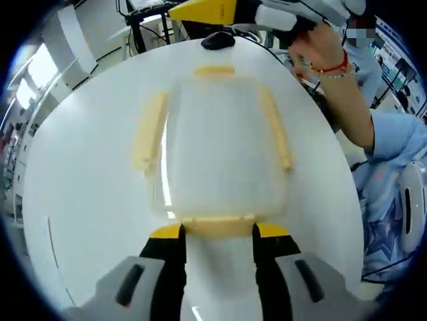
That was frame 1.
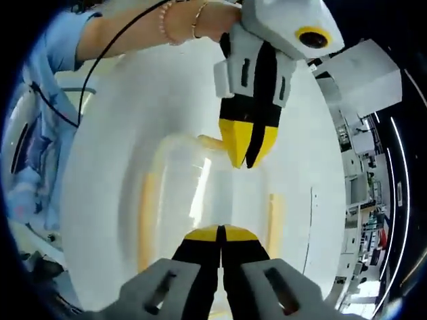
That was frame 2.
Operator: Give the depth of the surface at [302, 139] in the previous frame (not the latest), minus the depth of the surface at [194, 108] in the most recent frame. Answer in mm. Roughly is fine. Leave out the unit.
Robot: -54
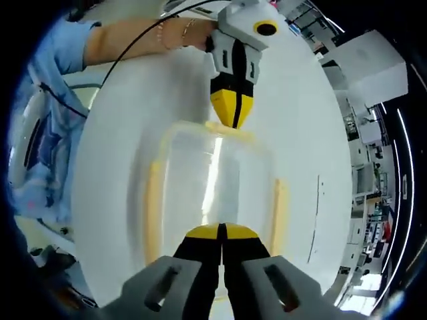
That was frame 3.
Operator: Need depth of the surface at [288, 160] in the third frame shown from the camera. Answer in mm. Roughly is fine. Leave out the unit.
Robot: 301
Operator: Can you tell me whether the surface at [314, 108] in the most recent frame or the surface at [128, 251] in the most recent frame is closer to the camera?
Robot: surface at [128, 251] in the most recent frame
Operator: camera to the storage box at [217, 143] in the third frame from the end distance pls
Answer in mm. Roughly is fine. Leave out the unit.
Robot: 177
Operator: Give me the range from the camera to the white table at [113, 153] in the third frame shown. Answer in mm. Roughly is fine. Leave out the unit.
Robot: 153
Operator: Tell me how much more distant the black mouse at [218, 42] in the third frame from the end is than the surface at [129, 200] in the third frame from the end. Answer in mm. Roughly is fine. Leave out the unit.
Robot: 131
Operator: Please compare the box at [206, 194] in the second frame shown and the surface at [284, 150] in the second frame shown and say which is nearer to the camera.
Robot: box at [206, 194] in the second frame shown
